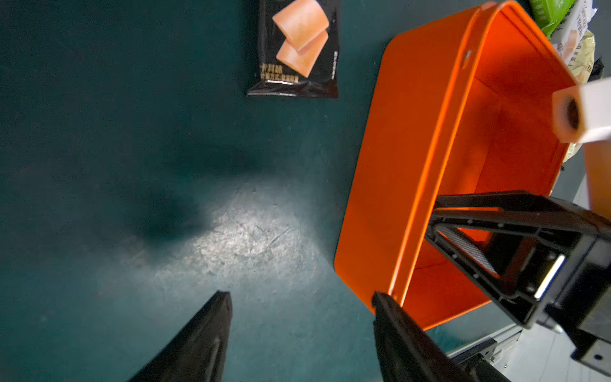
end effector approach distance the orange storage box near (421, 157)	4.8 cm.
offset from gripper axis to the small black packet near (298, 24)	Left by 0.2 cm, up by 10.6 cm.
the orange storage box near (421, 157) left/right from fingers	Right by 6.4 cm.
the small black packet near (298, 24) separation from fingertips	12.2 cm.
